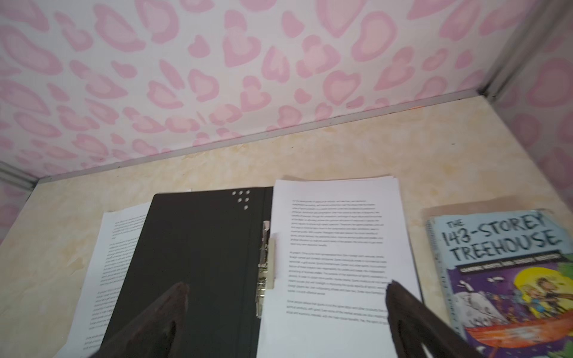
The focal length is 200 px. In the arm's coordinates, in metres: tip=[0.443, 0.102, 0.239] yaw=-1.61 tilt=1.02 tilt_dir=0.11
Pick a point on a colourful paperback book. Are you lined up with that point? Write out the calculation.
Colourful paperback book: pixel (504, 257)
Going straight down, the gripper lands at: (320, 301)
Gap right in the picture ≈ 0.230 m
Gap up in the picture ≈ 0.041 m
Picture right, in the arm's axes = (cos(yaw), sin(yaw)) = (cos(-1.61), sin(-1.61)) = (-0.039, -0.999)
Picture up, in the arm's axes = (-sin(yaw), cos(yaw)) = (0.999, -0.039)
Move = gap right × picture right + gap up × picture up = 0.230 × (-0.039, -0.999) + 0.041 × (0.999, -0.039) = (0.032, -0.231) m
Target = tip + move = (0.443, 0.102) + (0.032, -0.231) = (0.475, -0.129) m
Length of the move = √(0.032² + (-0.231)²) = 0.233 m
Lined up (within 0.02 m)? 0.233 ≥ 0.02, so no
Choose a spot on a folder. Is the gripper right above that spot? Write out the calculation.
Folder: pixel (203, 245)
Going straight down, the gripper lands at: (320, 301)
Gap right in the picture ≈ -0.200 m
Gap up in the picture ≈ 0.085 m
Picture right, in the arm's axes = (cos(yaw), sin(yaw)) = (cos(-1.61), sin(-1.61)) = (-0.039, -0.999)
Picture up, in the arm's axes = (-sin(yaw), cos(yaw)) = (0.999, -0.039)
Move = gap right × picture right + gap up × picture up = -0.200 × (-0.039, -0.999) + 0.085 × (0.999, -0.039) = (0.093, 0.196) m
Target = tip + move = (0.443, 0.102) + (0.093, 0.196) = (0.536, 0.298) m
Length of the move = √(0.093² + 0.196²) = 0.217 m
Lined up (within 0.02 m)? 0.217 ≥ 0.02, so no
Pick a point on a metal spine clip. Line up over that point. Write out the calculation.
Metal spine clip: pixel (265, 272)
Going straight down, the gripper lands at: (320, 301)
Gap right in the picture ≈ -0.083 m
Gap up in the picture ≈ 0.039 m
Picture right, in the arm's axes = (cos(yaw), sin(yaw)) = (cos(-1.61), sin(-1.61)) = (-0.039, -0.999)
Picture up, in the arm's axes = (-sin(yaw), cos(yaw)) = (0.999, -0.039)
Move = gap right × picture right + gap up × picture up = -0.083 × (-0.039, -0.999) + 0.039 × (0.999, -0.039) = (0.042, 0.081) m
Target = tip + move = (0.443, 0.102) + (0.042, 0.081) = (0.485, 0.183) m
Length of the move = √(0.042² + 0.081²) = 0.091 m
Lined up before the move (within 0.02 m)? 0.091 ≥ 0.02, so no
